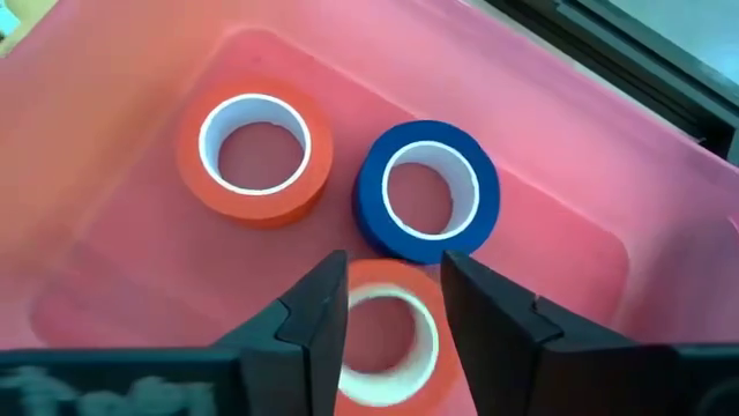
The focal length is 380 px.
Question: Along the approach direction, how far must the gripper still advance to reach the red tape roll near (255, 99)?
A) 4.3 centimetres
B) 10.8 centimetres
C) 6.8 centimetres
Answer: C) 6.8 centimetres

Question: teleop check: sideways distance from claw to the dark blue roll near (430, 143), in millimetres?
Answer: Right: 17 millimetres.

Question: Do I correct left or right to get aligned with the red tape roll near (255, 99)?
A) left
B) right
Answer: A) left

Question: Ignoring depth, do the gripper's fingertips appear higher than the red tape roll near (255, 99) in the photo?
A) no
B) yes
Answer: A) no

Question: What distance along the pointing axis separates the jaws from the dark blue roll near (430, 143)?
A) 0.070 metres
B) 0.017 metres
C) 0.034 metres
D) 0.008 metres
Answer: A) 0.070 metres

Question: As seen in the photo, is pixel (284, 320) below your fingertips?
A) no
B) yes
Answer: B) yes

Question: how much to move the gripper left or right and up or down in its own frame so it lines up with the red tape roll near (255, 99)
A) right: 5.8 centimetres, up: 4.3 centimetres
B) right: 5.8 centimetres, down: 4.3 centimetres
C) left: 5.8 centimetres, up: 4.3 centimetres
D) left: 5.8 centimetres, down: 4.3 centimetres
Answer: C) left: 5.8 centimetres, up: 4.3 centimetres

